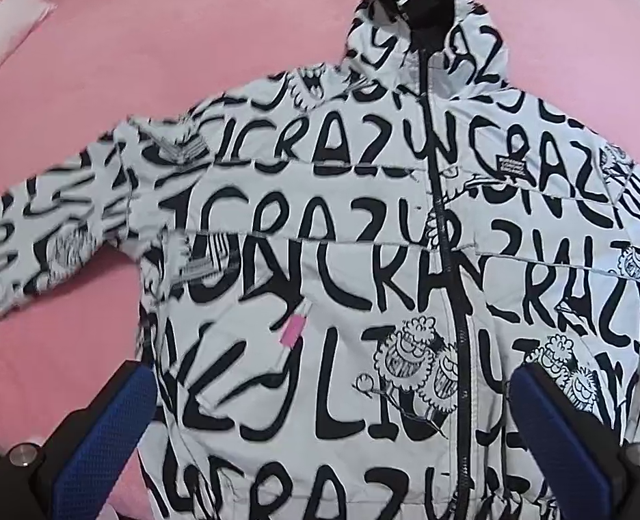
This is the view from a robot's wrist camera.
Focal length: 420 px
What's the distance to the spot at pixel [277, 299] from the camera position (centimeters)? Its depth is about 47.0 cm.
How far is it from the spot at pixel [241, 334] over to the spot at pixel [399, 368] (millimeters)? Close to 173 mm.
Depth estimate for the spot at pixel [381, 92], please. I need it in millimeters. About 620 mm from the camera.
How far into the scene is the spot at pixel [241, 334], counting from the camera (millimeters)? It's 449 mm away.
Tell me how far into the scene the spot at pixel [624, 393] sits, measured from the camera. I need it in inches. Roughly 15.4 in.
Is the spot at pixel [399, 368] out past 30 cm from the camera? Yes.
